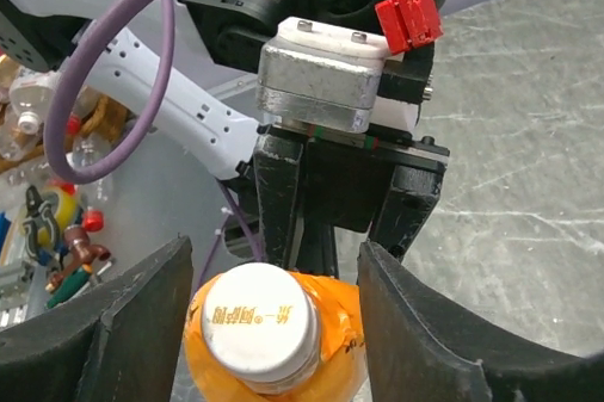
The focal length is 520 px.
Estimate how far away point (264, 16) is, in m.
0.288
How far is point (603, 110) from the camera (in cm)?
56.6
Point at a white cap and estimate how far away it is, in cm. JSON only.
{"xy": [259, 315], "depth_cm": 13.5}
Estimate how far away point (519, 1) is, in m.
0.697
